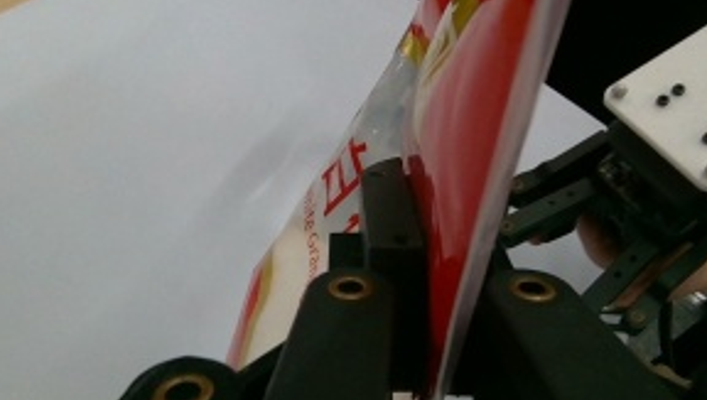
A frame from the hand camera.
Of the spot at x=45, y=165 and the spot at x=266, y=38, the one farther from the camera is the spot at x=266, y=38.
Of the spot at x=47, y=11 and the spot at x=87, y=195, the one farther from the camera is the spot at x=47, y=11.
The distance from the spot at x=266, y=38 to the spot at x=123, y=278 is 241 millimeters.
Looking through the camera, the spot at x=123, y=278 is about 297 millimeters away.
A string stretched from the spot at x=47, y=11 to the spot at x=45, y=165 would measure 135 millimeters.
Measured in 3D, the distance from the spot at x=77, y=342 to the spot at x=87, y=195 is 89 millimeters.
